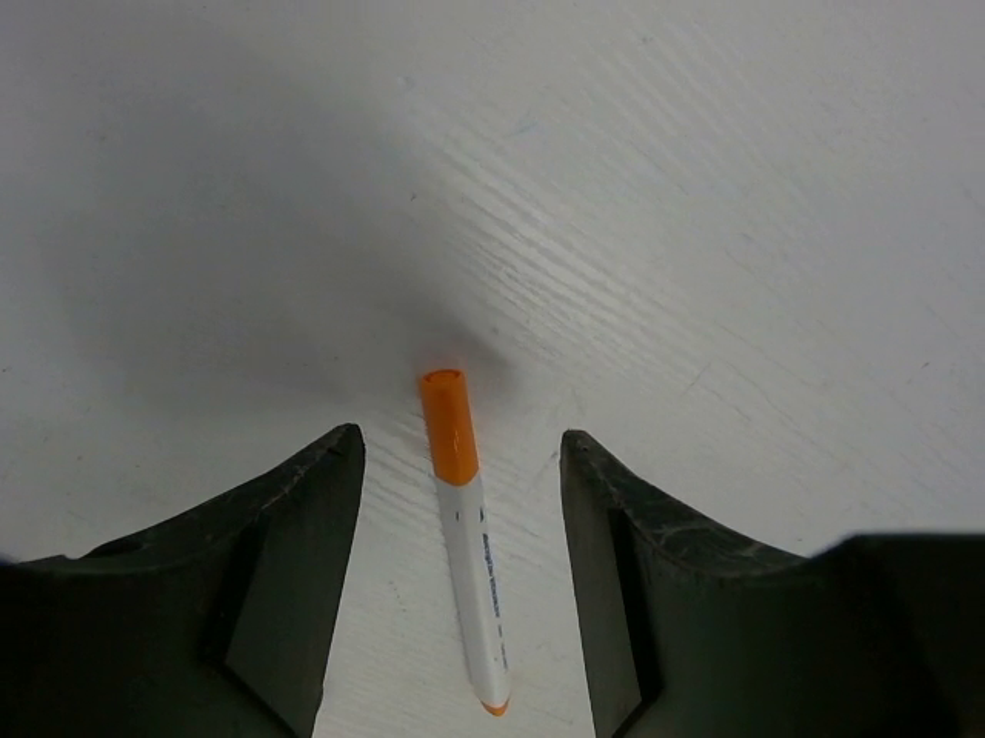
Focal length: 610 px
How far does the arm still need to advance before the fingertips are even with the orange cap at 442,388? 18mm.
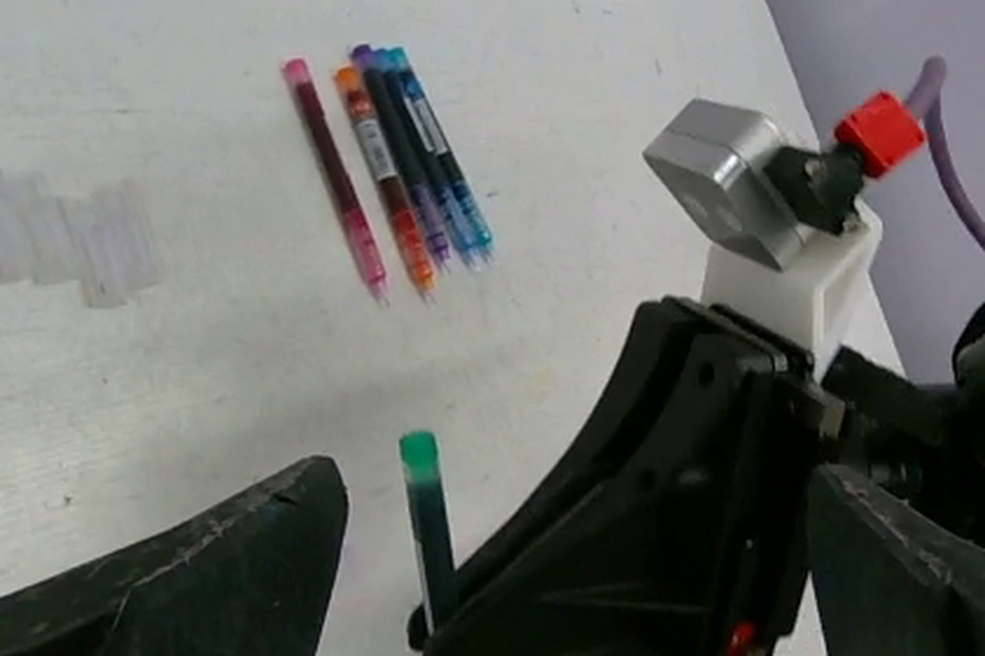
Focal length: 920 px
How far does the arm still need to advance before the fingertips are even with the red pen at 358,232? 242mm.
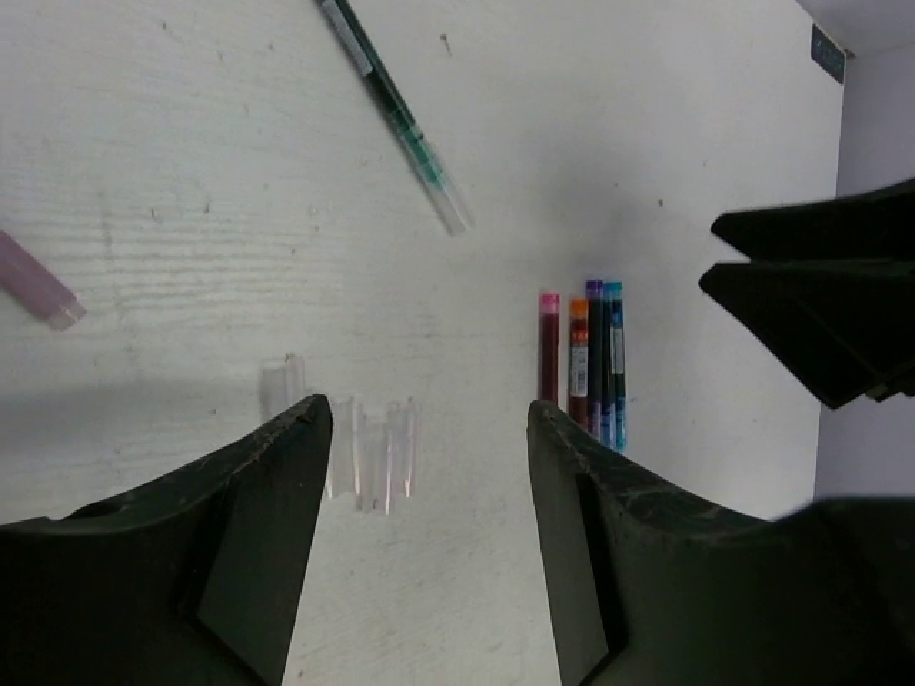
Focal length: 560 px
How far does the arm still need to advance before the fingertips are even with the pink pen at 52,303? 34mm.
